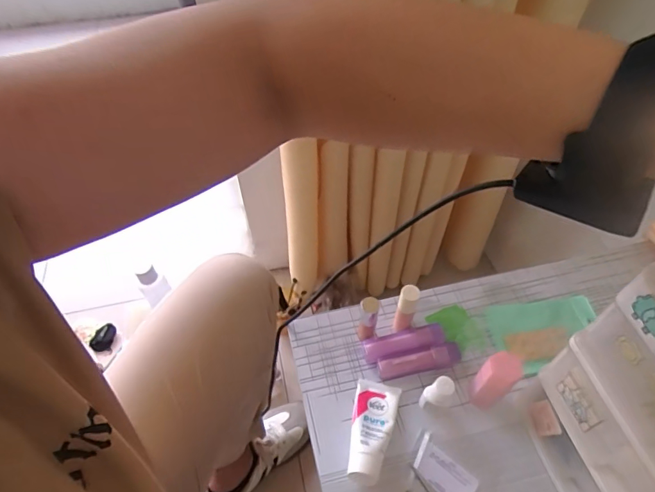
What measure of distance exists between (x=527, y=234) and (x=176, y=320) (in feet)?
2.623

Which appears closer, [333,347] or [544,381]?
[544,381]

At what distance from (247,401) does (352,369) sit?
0.224 meters

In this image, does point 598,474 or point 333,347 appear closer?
point 598,474

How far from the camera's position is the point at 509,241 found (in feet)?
3.336

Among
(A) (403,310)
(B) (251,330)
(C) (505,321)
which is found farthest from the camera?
(B) (251,330)

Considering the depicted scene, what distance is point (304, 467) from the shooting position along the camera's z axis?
2.972 feet

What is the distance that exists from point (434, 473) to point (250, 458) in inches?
19.65

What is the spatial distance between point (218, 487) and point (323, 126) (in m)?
0.754

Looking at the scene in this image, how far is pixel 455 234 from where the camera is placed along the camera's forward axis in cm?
104.2

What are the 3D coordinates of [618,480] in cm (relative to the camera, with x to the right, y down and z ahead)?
(22.2, 17.9, 32.5)

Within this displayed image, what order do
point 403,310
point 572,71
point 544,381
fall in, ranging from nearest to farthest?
point 572,71, point 544,381, point 403,310

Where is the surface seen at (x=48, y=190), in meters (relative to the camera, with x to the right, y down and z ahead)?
(-0.137, -0.027, 0.209)

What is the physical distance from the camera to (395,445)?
0.412m

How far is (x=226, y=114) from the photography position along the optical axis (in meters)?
0.237

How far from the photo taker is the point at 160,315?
568 millimetres

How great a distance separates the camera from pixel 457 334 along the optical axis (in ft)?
1.619

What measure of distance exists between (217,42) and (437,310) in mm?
390

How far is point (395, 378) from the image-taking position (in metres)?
0.456

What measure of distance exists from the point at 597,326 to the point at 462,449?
18.0 centimetres

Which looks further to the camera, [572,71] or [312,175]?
[312,175]

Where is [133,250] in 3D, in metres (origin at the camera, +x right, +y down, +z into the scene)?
(-0.394, 0.010, 0.865)

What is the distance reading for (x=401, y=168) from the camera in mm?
787
